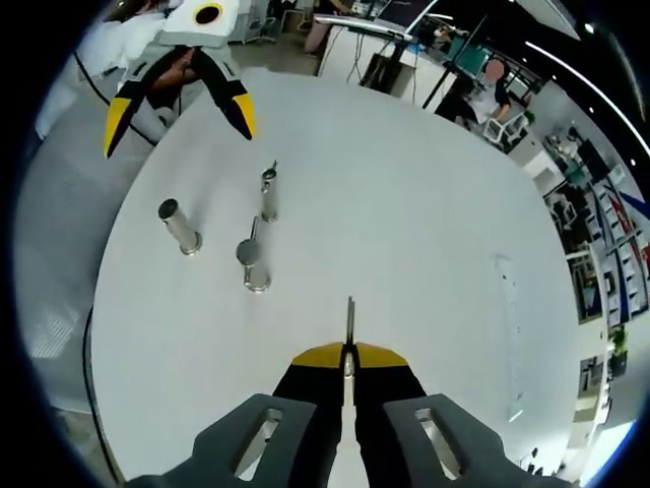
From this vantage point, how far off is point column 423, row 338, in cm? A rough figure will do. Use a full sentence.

From the lens, point column 423, row 338 is about 21cm away.

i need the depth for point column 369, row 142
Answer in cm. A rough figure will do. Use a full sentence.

Relative to the camera, point column 369, row 142 sits at a depth of 32cm.

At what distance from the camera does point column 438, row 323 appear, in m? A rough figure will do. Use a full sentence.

From where the picture was taken, point column 438, row 323 is about 0.22m away.

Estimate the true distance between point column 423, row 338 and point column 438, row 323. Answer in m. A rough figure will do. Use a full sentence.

The direct distance between point column 423, row 338 and point column 438, row 323 works out to 0.03m.

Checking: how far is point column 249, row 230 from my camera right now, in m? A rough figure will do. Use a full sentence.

Point column 249, row 230 has a depth from the camera of 0.21m.

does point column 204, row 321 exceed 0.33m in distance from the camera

No.

